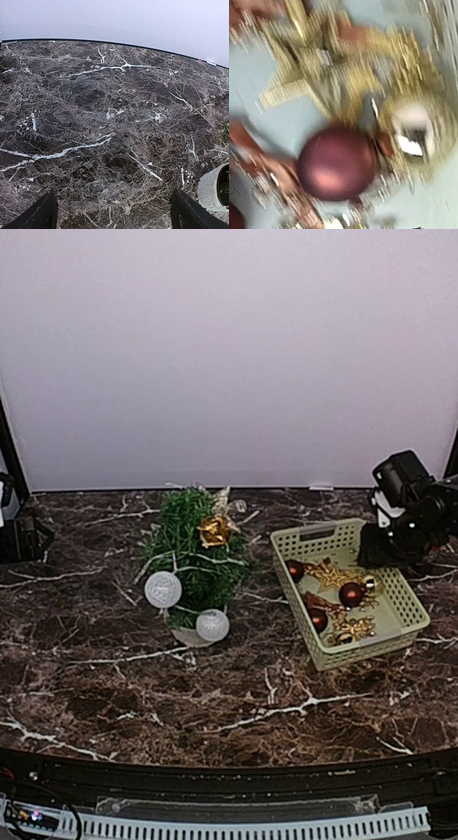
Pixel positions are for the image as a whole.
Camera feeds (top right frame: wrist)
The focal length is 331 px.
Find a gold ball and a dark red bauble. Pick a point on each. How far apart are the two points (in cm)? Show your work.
Gold ball: pixel (417, 130), depth ~ 17.0 cm
Dark red bauble: pixel (337, 163), depth ~ 16.8 cm
Difference in the image plane ~ 4.5 cm
Depth difference = 17.0 - 16.8 = 0.2 cm
Total distance = sqrt(difference in the image plane**2 + depth difference**2) = sqrt(4.5**2 + 0.2**2) = 4.5 cm
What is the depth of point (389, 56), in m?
0.206
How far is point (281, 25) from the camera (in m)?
0.215
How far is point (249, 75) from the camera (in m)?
0.219
